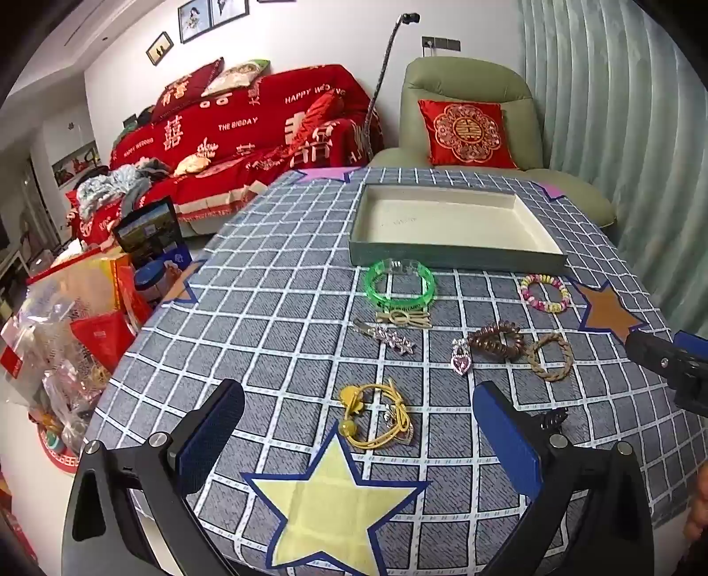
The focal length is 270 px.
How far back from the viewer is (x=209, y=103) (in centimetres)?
132.6

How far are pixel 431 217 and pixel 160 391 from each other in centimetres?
44.2

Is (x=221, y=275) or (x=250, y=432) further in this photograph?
(x=221, y=275)

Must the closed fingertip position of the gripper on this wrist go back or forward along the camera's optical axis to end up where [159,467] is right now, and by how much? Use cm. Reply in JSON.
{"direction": "back", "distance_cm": 8.1}

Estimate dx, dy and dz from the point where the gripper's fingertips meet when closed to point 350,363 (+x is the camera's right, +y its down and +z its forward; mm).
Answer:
(-6, 18, 107)

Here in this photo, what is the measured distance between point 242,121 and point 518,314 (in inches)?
75.04

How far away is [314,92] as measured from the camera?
1.281 meters

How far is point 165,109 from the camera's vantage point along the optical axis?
1.305 m

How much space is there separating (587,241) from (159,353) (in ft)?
2.287

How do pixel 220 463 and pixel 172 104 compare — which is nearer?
pixel 220 463

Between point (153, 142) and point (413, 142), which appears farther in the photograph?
point (153, 142)

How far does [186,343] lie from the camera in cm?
26.2

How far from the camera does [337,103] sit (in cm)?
106.2

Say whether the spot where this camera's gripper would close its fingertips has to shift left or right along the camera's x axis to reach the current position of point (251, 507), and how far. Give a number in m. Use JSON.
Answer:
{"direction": "left", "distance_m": 0.076}

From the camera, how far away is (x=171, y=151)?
4.975 feet

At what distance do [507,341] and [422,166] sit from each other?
853 mm

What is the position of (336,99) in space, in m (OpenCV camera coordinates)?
(-0.100, -0.962, 1.030)

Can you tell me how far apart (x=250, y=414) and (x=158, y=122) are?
8.169 ft

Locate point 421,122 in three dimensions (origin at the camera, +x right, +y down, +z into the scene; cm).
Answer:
(30.9, -86.6, 107.3)

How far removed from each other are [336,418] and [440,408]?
8.3 centimetres

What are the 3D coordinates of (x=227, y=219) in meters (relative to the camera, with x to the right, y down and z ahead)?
(-0.661, -0.429, 1.233)

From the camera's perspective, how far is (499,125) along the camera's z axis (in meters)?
0.954

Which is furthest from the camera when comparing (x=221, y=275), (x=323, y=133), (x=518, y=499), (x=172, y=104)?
(x=172, y=104)

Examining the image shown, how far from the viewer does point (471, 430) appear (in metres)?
0.181

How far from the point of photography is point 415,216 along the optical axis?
422 millimetres

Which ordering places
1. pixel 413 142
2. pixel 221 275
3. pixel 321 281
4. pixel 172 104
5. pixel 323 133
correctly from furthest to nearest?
pixel 172 104 > pixel 413 142 > pixel 323 133 > pixel 221 275 > pixel 321 281

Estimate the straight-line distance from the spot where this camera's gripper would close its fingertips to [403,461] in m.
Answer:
0.094
